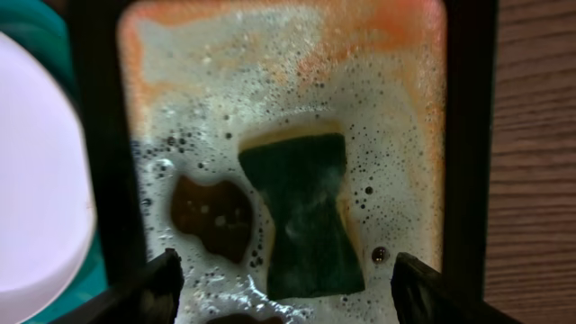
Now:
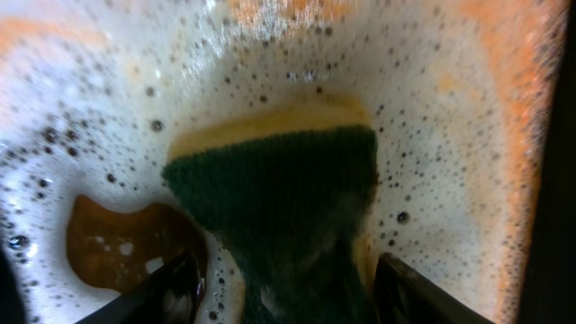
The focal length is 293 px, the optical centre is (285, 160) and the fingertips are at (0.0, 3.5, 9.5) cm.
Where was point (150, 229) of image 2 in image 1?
[219, 197]
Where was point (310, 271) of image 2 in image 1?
[312, 212]
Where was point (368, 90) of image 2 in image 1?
[344, 116]
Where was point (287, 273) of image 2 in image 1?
[299, 212]
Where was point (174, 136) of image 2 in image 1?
[238, 141]
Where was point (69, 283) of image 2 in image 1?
[170, 229]
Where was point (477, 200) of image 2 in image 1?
[413, 179]
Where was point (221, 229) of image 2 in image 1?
[265, 188]
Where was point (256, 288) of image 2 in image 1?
[282, 222]
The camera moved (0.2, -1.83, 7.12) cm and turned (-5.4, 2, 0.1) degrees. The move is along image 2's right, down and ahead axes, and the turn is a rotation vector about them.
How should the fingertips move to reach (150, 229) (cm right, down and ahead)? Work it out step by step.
In image 1: (219, 197)
Lens distortion: small
With the camera's turn undone = (219, 197) rotated by (5.4, -2, -0.1) degrees = (209, 170)
Disparity in x = 209 - 150 = 59 px
Pixels from centre = 209 - 285 = -76 px
Depth = (focal length × move right - pixels from centre × move ahead) / disparity = (293 × 0.2 - (-76) × 7.12) / 59 = (58.6 - (-541.12)) / 59 = 599.72 / 59 = 10.2 cm
Right of the camera = (x - centre x) × depth / focal length = (150 - 285) × 10.2 / 293 = -4.7 cm
Down from the camera = (y - centre y) × depth / focal length = (229 - 160) × 10.2 / 293 = 2.4 cm
Offset = (right, down, depth) - fingertips = (-4.7, 2.4, 10.2) - (0.0, 3.5, 9.5) = (-4.7, -1.1, 0.7) cm
Between the fingers? maybe
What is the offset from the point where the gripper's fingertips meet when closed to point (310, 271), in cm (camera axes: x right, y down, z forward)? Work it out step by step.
In image 1: (312, 212)
Lens distortion: small
With the camera's turn undone = (312, 212) rotated by (5.4, -2, -0.1) degrees = (302, 184)
Disparity in y = 184 - 271 = -87 px
Pixels from centre = 184 - 160 = 24 px
Depth = (focal length × move down - pixels from centre × move ahead) / disparity = (293 × (-1.83) - 24 × 7.12) / (-87) = (-536.19 - 170.88) / (-87) = -707.07 / (-87) = 8.1 cm
Right of the camera = (x - centre x) × depth / focal length = (310 - 285) × 8.1 / 293 = 0.7 cm
Down from the camera = (y - centre y) × depth / focal length = (271 - 160) × 8.1 / 293 = 3.1 cm
Offset = (right, down, depth) - fingertips = (0.7, 3.1, 8.1) - (0.0, 3.5, 9.5) = (0.7, -0.4, -1.4) cm
Between the fingers? yes
